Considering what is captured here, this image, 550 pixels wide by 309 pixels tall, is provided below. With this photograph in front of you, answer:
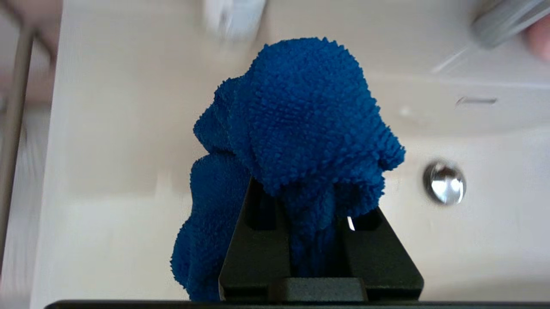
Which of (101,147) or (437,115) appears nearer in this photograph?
(101,147)

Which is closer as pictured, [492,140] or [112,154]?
[112,154]

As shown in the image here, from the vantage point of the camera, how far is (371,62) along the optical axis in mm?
333

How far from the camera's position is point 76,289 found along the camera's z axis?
0.258m

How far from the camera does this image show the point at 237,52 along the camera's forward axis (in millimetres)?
334

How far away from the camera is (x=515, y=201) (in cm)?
45.8

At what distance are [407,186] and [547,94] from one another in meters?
0.244

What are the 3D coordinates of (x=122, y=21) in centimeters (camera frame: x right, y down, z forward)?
(-18.4, -16.5, 33.3)

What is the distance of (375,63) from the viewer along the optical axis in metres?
0.334

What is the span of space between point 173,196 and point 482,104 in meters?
0.447

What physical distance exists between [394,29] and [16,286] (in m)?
0.500

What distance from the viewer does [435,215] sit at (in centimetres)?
43.4

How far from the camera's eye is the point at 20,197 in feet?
0.921

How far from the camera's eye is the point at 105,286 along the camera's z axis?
0.264m

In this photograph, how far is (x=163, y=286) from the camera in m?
0.275

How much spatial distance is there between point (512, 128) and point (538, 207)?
13.6 centimetres

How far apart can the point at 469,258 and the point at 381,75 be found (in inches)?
12.59

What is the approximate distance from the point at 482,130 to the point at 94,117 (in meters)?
0.567

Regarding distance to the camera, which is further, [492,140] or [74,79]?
[492,140]

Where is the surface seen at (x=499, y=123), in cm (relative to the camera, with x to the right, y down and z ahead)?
(37.0, -5.8, 45.4)

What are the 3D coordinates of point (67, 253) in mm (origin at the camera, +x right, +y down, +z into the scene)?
(-197, 91, 263)
